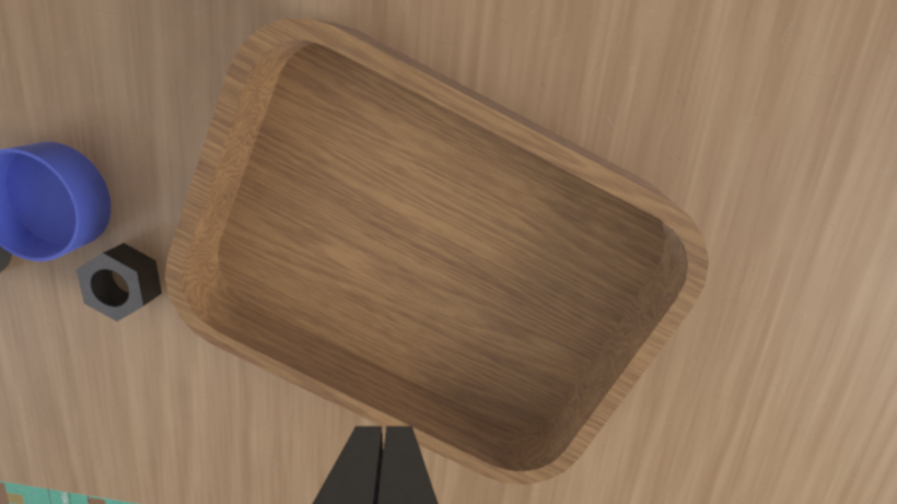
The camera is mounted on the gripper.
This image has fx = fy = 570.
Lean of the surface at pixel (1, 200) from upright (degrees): 0
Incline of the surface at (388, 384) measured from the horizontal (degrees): 90
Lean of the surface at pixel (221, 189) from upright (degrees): 0
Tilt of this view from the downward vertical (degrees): 20
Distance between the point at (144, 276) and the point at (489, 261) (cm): 17
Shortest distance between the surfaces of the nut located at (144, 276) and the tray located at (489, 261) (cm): 3
